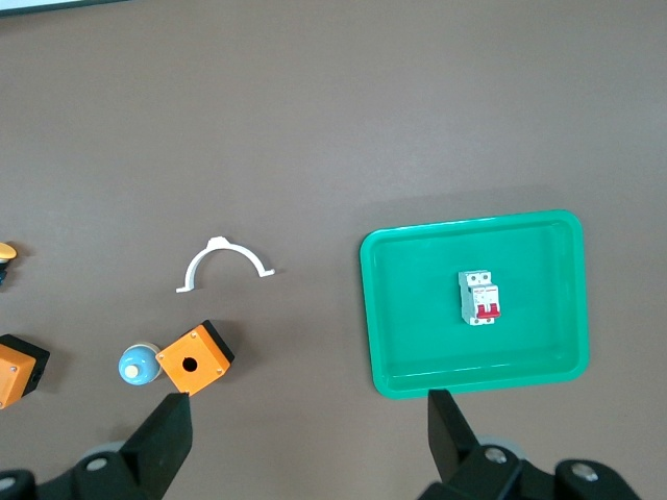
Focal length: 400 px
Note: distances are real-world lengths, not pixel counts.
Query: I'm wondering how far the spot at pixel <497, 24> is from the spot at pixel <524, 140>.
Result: 17.6 cm
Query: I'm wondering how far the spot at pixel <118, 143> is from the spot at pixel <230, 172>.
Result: 17.9 cm
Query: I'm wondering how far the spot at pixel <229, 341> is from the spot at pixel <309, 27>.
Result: 49.6 cm
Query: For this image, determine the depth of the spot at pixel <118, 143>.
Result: About 61.4 cm.
